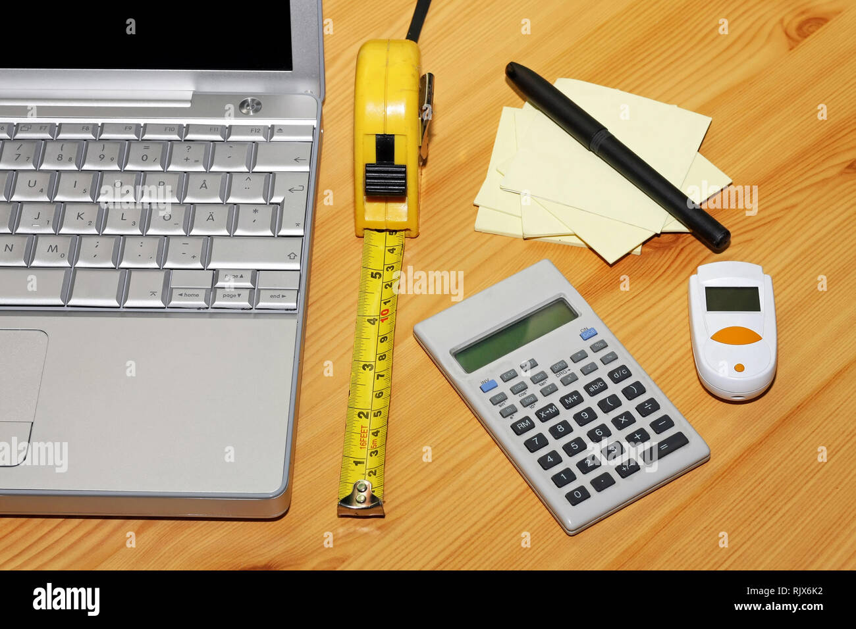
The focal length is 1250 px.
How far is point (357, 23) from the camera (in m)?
0.747
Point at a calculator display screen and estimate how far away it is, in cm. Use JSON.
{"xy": [514, 335], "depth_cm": 63.2}
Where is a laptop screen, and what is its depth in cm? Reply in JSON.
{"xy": [154, 39], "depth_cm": 65.3}
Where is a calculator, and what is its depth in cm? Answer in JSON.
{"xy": [560, 396], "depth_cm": 60.9}
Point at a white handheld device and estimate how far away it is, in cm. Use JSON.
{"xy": [733, 329], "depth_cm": 62.1}
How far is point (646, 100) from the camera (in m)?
0.708
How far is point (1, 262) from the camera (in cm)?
63.1
